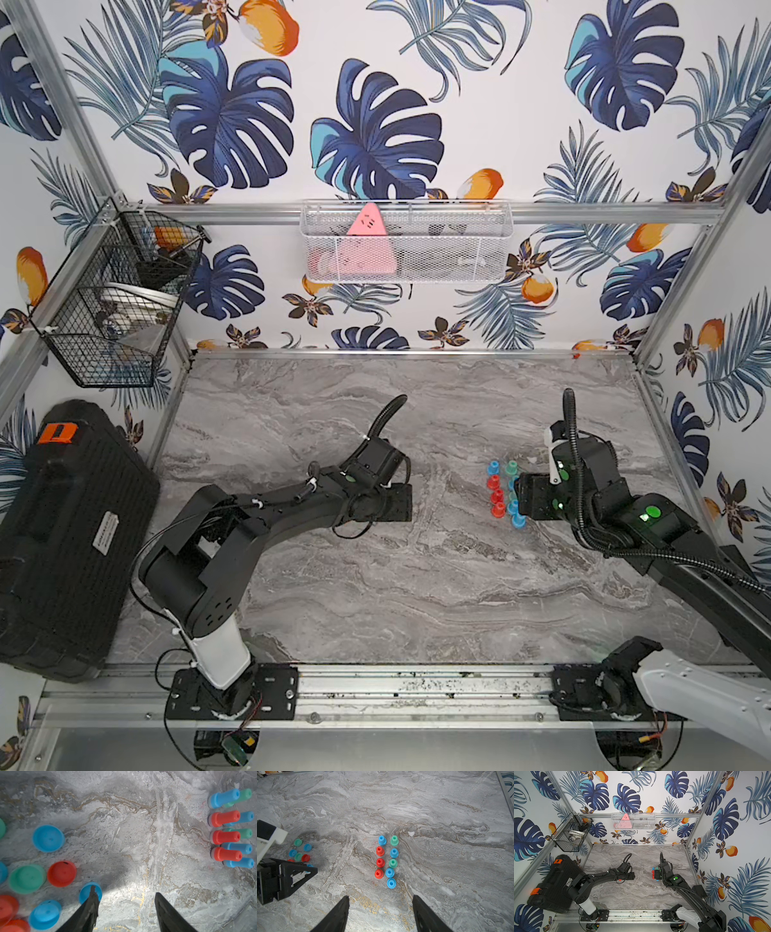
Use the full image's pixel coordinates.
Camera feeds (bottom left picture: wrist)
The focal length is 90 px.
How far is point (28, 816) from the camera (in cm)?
9.2
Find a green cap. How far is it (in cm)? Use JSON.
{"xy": [27, 878], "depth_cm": 9.1}
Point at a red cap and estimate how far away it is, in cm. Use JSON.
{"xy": [61, 873], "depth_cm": 10.1}
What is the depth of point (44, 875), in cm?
9.6
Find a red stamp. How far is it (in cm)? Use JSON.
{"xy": [225, 836], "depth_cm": 16.1}
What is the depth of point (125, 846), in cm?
12.5
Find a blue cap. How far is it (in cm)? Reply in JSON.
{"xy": [48, 839], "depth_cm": 9.4}
